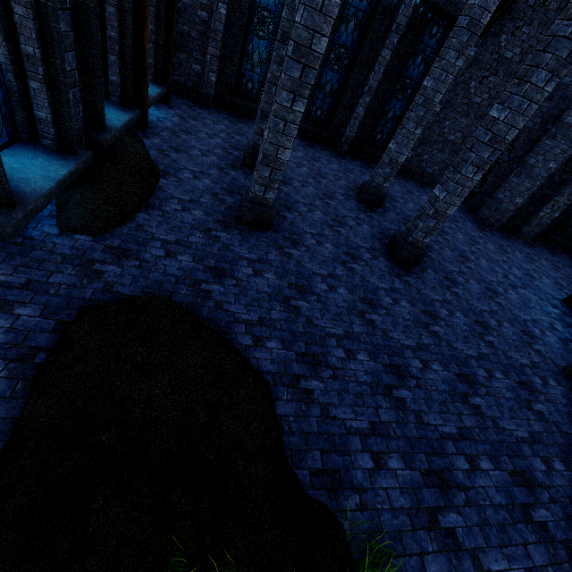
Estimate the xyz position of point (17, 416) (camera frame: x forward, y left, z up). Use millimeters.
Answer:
(2619, 2460, -1199)

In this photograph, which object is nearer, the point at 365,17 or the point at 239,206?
the point at 239,206

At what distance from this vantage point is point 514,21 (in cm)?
1028

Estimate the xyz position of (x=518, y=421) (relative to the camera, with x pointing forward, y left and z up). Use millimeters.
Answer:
(4754, -3870, -2251)

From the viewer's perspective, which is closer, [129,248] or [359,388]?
[359,388]

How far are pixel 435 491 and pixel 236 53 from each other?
44.2ft

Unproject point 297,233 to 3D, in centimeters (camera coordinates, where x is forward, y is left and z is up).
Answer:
(664, -26, 121)

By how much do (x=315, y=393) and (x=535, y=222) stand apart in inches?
562

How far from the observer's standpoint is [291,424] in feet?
11.3

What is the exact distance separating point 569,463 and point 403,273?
427cm

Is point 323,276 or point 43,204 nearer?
point 43,204

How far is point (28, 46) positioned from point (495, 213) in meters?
14.7

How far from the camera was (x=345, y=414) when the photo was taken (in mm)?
3766

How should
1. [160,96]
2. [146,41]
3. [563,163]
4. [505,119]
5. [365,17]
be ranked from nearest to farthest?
[505,119] < [146,41] < [160,96] < [365,17] < [563,163]

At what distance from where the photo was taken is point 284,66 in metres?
4.47

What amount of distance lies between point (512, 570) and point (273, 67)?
949 cm

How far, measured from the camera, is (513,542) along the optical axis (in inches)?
131

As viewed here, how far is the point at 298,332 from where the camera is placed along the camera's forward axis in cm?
450

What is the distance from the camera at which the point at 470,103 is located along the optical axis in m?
12.0

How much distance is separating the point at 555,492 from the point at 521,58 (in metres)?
14.7

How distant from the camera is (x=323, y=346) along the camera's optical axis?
448cm

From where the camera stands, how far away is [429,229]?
673 centimetres

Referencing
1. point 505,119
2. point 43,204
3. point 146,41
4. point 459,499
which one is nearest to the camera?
point 459,499
